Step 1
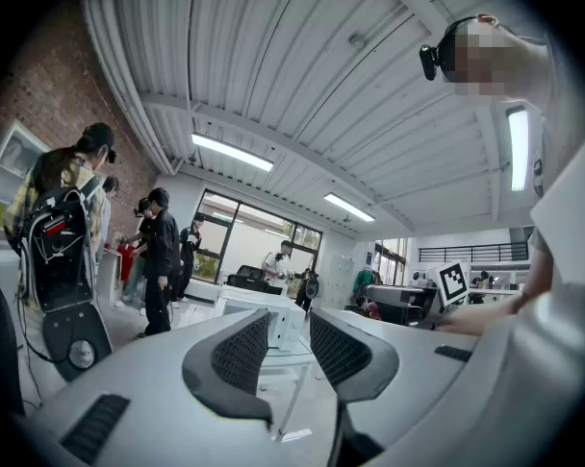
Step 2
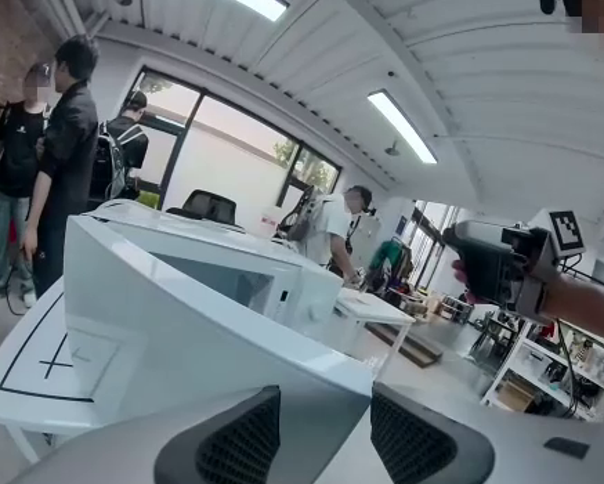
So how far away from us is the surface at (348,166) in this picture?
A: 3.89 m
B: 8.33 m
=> A
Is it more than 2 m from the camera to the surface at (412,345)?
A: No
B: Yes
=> B
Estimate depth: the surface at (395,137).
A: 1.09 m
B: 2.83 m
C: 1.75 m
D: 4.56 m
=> B
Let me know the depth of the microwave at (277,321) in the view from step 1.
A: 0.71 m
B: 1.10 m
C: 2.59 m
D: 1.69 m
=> A
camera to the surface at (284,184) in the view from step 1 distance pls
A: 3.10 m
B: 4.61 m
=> A
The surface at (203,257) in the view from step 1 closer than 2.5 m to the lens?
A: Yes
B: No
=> B
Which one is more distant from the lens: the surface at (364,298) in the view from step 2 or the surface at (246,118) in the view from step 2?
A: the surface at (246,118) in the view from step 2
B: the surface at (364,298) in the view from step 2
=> A
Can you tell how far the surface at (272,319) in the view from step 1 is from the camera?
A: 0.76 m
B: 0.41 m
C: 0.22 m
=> A
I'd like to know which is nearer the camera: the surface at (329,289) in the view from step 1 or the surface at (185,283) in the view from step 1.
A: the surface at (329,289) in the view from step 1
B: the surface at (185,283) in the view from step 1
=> B
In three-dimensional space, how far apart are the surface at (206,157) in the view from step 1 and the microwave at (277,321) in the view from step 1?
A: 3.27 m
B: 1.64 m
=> A
